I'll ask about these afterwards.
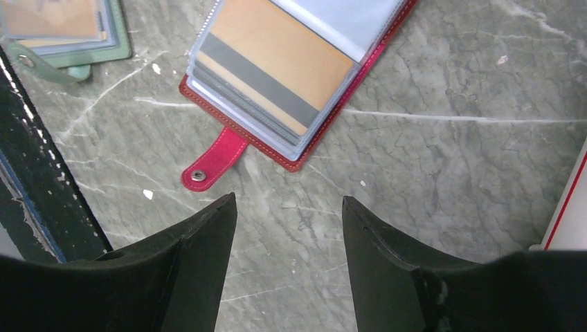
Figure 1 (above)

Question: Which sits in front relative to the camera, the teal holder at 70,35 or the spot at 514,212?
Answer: spot at 514,212

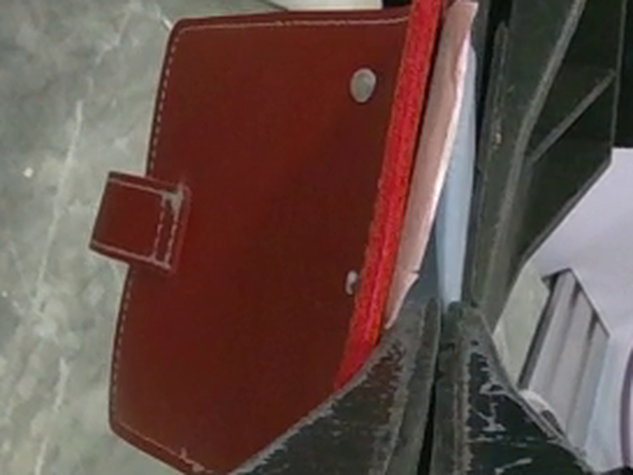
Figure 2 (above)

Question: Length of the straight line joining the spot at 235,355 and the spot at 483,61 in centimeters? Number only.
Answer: 8.2

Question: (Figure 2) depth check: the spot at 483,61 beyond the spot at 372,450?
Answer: yes

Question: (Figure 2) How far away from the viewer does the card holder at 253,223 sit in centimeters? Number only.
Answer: 22.2

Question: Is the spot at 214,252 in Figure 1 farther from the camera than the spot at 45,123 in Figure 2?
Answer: no

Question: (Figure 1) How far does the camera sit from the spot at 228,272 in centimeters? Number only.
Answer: 26.3

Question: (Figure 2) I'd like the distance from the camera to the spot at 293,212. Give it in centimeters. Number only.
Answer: 21.4

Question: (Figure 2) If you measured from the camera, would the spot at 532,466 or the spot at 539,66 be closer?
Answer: spot at 532,466

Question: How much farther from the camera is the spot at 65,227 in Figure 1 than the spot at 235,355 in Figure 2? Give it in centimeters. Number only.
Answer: 7.7

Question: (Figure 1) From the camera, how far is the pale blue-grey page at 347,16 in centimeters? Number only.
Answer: 16.8

